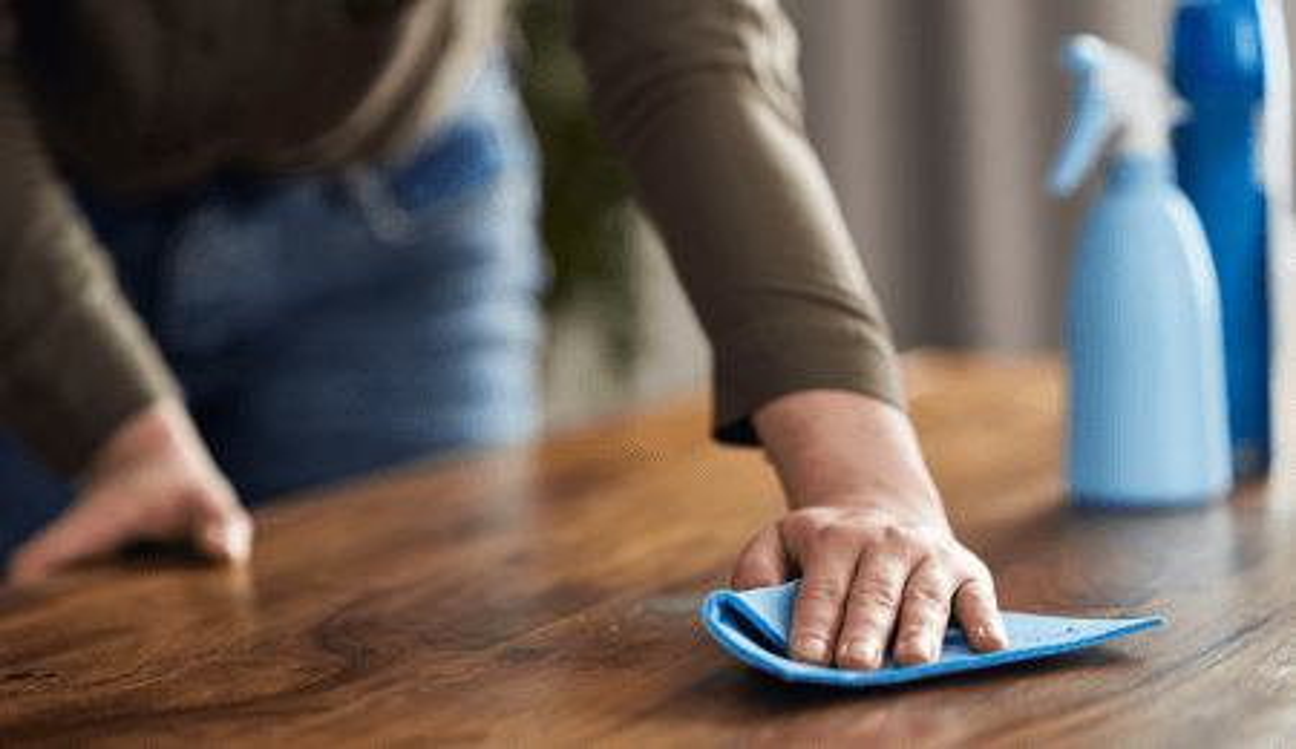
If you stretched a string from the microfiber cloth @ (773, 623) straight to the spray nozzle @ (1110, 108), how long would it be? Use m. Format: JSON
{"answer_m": 0.392}
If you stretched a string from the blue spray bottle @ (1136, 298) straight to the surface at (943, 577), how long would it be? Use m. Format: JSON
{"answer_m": 0.292}
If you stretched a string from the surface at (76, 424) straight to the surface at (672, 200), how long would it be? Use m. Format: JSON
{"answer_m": 0.392}
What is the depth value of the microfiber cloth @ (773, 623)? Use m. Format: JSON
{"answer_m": 0.741}
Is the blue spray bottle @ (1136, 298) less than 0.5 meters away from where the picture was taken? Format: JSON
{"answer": false}
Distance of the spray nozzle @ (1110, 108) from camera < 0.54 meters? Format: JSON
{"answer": false}
